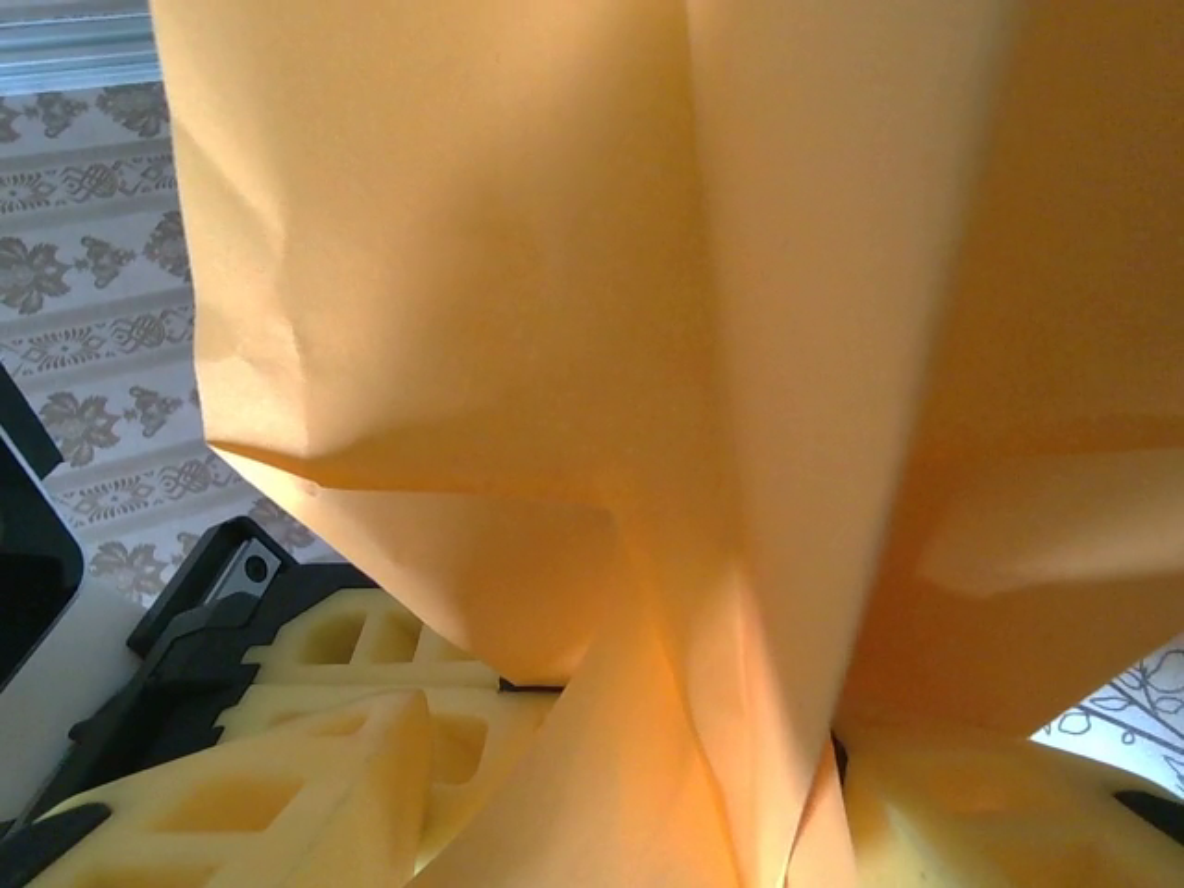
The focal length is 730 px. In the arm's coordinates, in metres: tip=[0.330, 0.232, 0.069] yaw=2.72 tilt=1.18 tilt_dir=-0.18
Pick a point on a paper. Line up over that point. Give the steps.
Paper: pixel (602, 304)
Spot straight below the gripper: (606, 718)
Gap right in the image ≈ -0.018 m
Gap up in the image ≈ 0.049 m
Image right, in the arm's axes = (cos(yaw), sin(yaw)) = (cos(2.72), sin(2.72)) = (-0.912, 0.409)
Image up, in the arm's axes = (-sin(yaw), cos(yaw)) = (-0.409, -0.912)
Move = gap right · image right + gap up · image up = -0.018 · (-0.912, 0.409) + 0.049 · (-0.409, -0.912) = (-0.004, -0.052) m
Goal = tip + move = (0.330, 0.232) + (-0.004, -0.052) = (0.326, 0.180) m
Length of the move = √((-0.004)² + (-0.052)²) = 0.052 m
Lined up already (within 0.02 m)? 0.052 ≥ 0.02, so no
